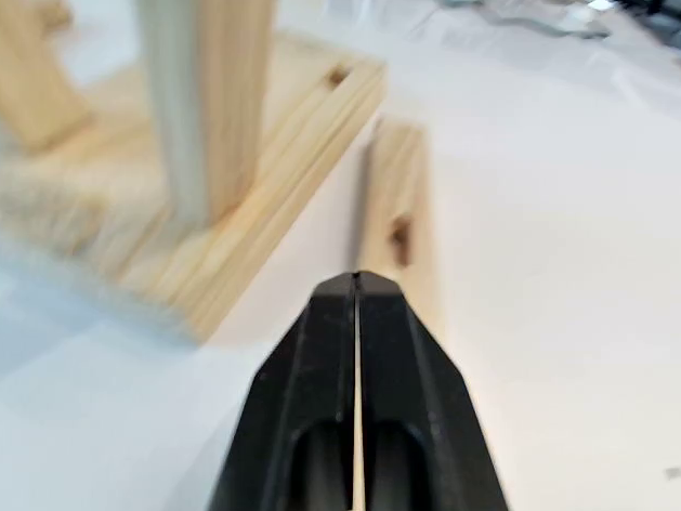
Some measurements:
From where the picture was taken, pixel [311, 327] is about 69mm away.
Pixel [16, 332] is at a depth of 131mm.
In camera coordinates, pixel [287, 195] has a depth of 178mm.
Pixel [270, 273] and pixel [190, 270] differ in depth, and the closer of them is pixel [190, 270].
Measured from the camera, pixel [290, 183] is 180mm away.
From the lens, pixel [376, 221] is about 178mm away.
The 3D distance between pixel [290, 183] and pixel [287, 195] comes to 7mm.
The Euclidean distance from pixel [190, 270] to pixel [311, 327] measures 84mm.
